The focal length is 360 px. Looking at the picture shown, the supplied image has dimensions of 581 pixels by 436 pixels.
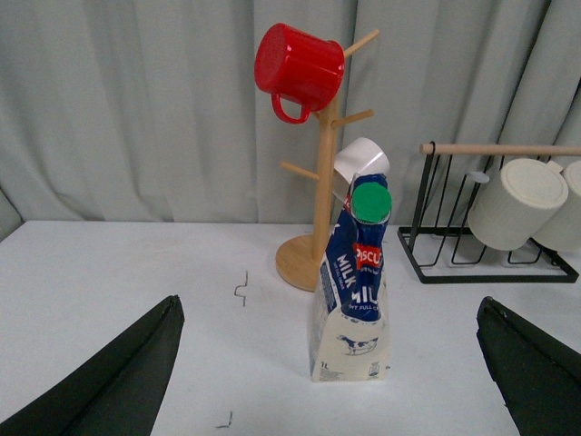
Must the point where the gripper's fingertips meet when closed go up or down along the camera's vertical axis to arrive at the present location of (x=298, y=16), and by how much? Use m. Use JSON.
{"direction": "up", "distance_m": 0.269}

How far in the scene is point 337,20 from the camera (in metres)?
0.437

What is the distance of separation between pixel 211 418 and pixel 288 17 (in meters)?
0.445

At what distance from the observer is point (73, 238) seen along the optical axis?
23.02 inches

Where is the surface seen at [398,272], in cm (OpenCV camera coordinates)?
(15.8, 7.0, 52.8)

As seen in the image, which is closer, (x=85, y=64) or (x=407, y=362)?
(x=407, y=362)

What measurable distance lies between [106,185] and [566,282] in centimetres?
70.6

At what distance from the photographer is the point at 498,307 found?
0.303 feet

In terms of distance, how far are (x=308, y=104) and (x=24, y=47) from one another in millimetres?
374

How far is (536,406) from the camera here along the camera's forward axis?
7.9 centimetres

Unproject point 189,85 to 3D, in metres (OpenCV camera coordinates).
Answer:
(-0.133, -0.181, 0.474)

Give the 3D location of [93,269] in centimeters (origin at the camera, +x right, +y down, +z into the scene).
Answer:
(-28.5, 6.6, 52.1)

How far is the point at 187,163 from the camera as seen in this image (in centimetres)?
54.2

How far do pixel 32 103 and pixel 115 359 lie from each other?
0.564m

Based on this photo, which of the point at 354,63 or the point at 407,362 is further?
the point at 354,63

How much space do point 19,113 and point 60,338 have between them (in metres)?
0.321

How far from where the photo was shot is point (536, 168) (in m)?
0.432

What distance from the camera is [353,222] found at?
0.877ft

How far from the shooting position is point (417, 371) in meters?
0.386

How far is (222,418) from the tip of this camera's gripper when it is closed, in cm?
29.6

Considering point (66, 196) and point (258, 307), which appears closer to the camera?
point (258, 307)

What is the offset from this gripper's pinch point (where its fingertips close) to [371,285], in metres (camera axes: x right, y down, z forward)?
(0.048, 0.022, 0.152)

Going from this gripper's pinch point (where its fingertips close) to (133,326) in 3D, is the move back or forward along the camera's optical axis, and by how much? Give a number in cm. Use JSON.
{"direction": "back", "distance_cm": 1.8}

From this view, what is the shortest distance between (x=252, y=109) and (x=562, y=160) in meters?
0.422

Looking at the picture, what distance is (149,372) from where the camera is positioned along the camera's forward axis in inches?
3.22

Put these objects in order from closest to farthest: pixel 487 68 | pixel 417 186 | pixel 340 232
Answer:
pixel 340 232 → pixel 487 68 → pixel 417 186

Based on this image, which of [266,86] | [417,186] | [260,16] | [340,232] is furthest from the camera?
[417,186]
